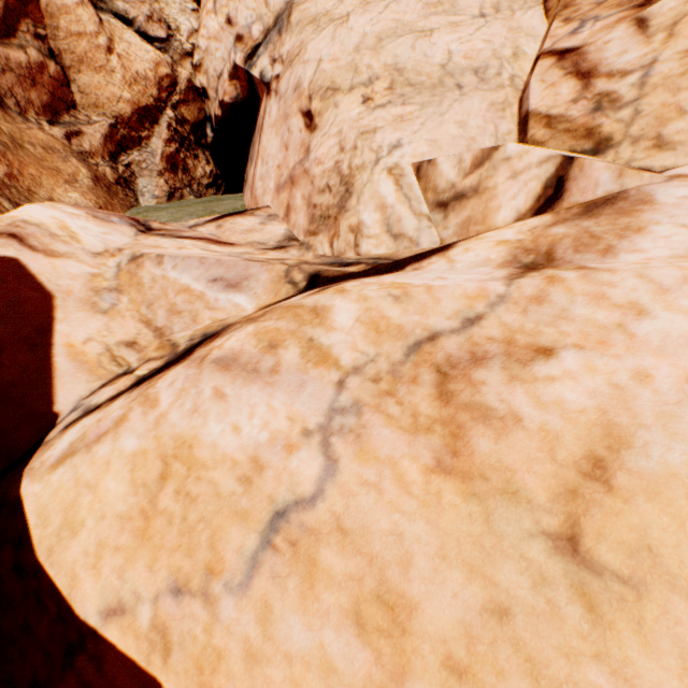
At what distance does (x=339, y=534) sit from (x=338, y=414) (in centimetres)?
100

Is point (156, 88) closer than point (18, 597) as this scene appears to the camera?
No

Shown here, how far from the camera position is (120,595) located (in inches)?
106

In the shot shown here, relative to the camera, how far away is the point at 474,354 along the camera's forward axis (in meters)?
3.07

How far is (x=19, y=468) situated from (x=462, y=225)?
266 inches

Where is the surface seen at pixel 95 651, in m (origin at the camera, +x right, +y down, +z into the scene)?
(-1.91, 2.36, 2.64)

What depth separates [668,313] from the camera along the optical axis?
2.61 m

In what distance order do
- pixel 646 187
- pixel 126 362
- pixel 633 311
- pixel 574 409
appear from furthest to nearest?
1. pixel 126 362
2. pixel 646 187
3. pixel 633 311
4. pixel 574 409

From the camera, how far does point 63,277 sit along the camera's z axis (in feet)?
21.2

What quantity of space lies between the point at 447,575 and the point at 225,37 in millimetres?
17513

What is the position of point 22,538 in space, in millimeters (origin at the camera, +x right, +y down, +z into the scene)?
(-2923, 1762, 3123)

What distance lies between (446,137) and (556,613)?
7607mm

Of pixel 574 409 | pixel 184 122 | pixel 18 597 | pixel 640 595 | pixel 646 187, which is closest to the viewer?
pixel 640 595

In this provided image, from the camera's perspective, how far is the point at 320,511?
269 cm

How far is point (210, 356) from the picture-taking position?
4160 mm

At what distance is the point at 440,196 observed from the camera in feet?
20.2

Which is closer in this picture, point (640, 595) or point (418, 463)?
point (640, 595)

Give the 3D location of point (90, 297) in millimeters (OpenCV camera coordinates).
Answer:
(-4663, -861, 6336)

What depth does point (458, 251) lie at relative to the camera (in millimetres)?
4758

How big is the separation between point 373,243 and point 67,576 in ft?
19.7

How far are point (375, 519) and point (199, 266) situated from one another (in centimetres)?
567

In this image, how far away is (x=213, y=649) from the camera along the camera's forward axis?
2.42 m
